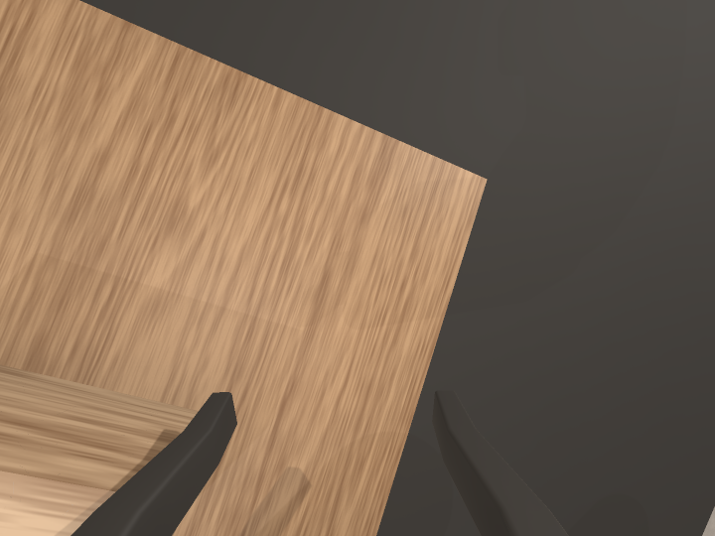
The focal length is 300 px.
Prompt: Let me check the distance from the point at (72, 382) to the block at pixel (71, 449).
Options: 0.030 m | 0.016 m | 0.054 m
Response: 0.054 m

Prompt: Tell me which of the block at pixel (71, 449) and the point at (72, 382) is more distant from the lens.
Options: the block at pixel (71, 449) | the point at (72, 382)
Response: the point at (72, 382)

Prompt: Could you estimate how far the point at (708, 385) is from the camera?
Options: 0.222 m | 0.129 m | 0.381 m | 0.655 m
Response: 0.222 m

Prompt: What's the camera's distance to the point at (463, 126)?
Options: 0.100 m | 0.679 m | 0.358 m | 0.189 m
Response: 0.189 m

